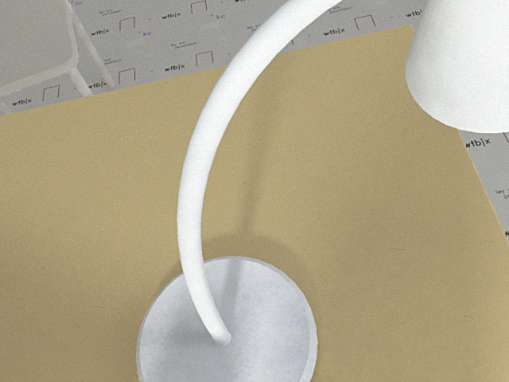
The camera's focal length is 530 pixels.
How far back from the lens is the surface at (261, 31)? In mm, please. 210
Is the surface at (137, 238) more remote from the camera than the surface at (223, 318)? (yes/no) Yes.
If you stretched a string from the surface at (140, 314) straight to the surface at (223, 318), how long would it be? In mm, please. 84
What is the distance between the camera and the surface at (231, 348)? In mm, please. 419
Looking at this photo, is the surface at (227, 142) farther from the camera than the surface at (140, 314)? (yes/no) Yes.
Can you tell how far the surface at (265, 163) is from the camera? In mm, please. 532
